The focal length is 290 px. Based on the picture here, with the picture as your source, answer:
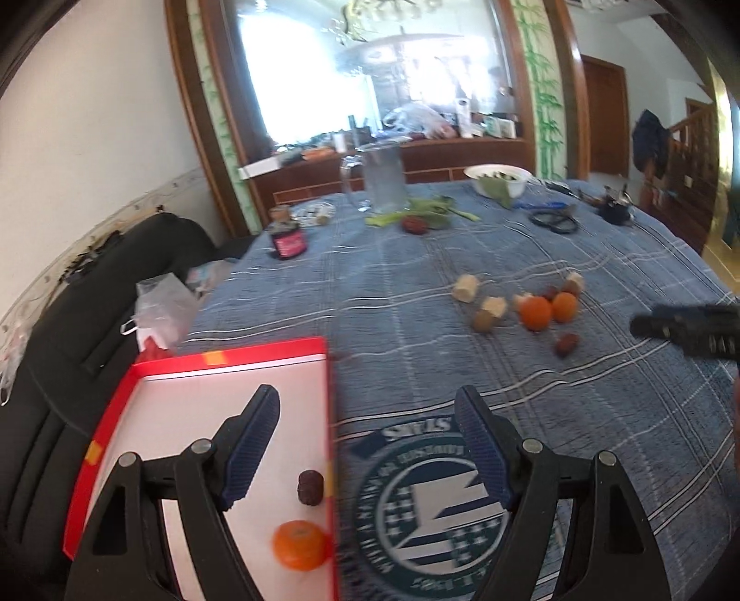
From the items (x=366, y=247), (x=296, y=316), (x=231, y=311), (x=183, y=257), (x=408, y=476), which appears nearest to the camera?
(x=408, y=476)

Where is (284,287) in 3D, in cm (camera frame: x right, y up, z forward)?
(-11.9, 3.7, 39.8)

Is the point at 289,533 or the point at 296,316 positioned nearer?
the point at 289,533

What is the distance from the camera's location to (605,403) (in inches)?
6.52

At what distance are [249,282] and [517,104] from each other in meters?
1.122

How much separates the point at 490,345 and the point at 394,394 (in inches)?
3.95

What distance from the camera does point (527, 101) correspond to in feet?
2.338

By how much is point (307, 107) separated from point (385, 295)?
48.96 inches

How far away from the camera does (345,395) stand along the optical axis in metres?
0.236

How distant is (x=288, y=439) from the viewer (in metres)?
0.206

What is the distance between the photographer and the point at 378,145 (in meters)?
0.459

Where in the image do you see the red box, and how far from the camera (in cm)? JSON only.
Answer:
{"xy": [231, 358], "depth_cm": 26.9}

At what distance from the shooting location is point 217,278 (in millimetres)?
923

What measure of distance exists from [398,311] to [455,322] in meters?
0.065

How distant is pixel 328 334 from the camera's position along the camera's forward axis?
0.996 ft

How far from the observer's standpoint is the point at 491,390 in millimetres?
211

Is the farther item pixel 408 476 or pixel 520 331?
pixel 520 331

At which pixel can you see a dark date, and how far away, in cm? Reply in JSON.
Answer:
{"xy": [310, 487], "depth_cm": 15.8}

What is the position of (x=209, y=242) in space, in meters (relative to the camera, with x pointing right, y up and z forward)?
(-0.784, 0.353, 1.235)
